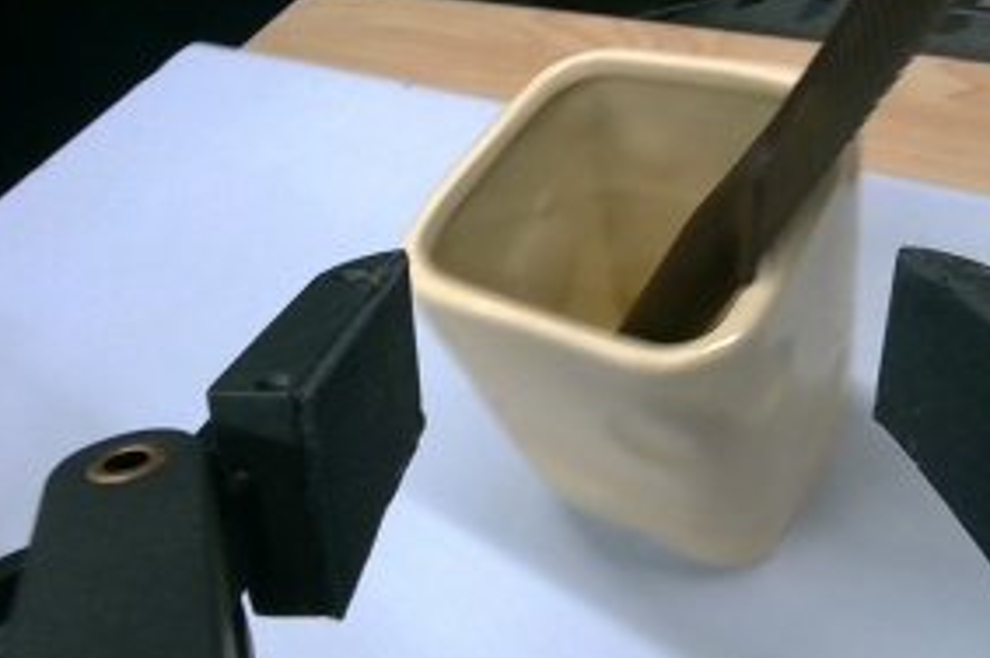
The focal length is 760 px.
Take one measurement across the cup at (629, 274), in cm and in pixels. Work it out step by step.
Physical span ≈ 12.4 cm
Endpoints: (607, 521), (649, 54)
Apparent span = √((649 - 607)² + (521 - 54)²) = 469 px
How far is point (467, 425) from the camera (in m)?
0.27
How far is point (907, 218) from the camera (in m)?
0.28
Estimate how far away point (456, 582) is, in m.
0.23
